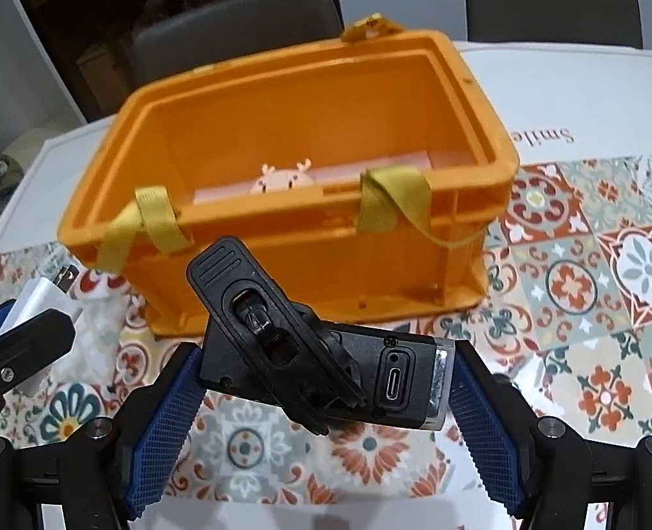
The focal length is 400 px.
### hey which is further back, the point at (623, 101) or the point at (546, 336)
The point at (623, 101).

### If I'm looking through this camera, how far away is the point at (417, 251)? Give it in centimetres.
24.8 centimetres.

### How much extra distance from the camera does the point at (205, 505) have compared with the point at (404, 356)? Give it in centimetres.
15.4 centimetres.

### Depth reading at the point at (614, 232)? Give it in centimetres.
31.1 centimetres.

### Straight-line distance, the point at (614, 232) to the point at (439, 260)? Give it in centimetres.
21.1 centimetres.

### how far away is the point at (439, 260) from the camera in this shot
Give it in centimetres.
25.9 centimetres.

